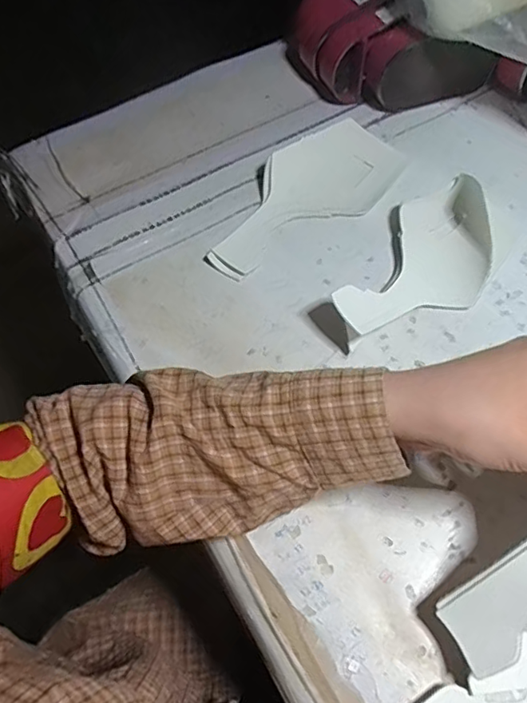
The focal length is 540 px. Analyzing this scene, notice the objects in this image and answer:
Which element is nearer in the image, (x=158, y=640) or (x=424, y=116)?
(x=158, y=640)

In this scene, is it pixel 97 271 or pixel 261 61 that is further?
pixel 261 61

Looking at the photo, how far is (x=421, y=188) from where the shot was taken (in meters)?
0.473

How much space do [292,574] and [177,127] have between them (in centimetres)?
41.6

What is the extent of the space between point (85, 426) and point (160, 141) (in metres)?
0.325

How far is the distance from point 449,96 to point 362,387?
40.6cm

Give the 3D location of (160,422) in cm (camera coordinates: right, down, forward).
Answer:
(-5.4, 3.7, 28.2)

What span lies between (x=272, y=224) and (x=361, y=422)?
248 mm

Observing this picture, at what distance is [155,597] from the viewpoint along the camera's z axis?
51.4 cm

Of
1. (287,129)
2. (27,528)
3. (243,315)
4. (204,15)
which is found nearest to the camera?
(27,528)

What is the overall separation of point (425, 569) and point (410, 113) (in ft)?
1.359

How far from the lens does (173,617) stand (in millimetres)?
498

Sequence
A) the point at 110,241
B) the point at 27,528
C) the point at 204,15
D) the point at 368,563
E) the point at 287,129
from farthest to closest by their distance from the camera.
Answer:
the point at 204,15 > the point at 287,129 > the point at 110,241 > the point at 368,563 > the point at 27,528

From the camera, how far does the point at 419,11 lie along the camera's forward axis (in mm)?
450

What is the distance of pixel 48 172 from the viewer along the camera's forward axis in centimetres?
50.0

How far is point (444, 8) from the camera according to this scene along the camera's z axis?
1.382 ft

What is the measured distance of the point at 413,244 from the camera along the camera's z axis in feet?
1.397

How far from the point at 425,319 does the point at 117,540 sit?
0.264 meters

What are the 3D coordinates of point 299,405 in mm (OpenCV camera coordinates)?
(17, 26, 263)

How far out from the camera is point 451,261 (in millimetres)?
426

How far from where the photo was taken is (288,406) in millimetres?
265

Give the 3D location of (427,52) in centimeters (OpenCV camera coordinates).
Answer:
(14.4, -26.3, 47.5)

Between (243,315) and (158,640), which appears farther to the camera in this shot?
(158,640)
